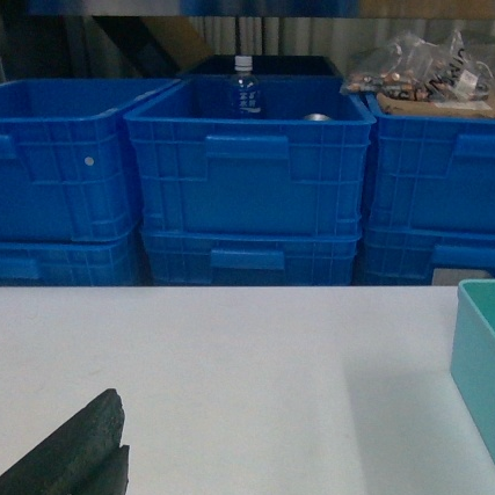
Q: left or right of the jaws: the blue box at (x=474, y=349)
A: right
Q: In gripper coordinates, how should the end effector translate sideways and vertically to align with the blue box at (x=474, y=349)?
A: right: 16.6 cm and down: 18.6 cm
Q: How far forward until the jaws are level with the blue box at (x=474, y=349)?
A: 25.5 cm
